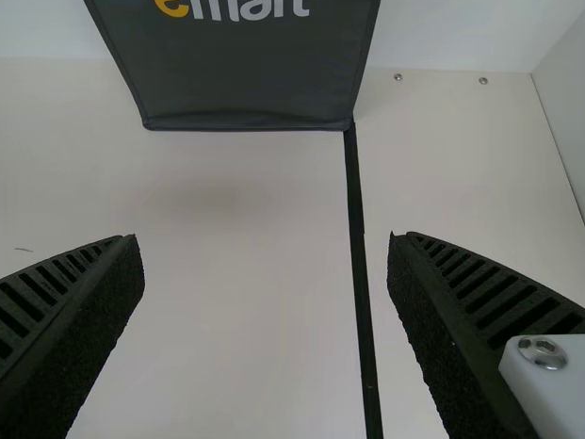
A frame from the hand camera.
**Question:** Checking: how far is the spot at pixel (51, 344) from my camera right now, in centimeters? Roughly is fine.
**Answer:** ~7cm

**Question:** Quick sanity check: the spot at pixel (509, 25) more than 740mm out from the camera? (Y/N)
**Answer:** N

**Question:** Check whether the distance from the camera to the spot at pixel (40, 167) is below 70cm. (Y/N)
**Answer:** Y

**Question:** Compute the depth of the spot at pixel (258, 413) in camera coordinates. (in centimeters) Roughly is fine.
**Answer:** ~38cm

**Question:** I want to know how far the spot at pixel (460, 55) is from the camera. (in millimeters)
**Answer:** ~577mm

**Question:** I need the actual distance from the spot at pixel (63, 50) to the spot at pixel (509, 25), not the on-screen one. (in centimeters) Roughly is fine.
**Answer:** ~67cm

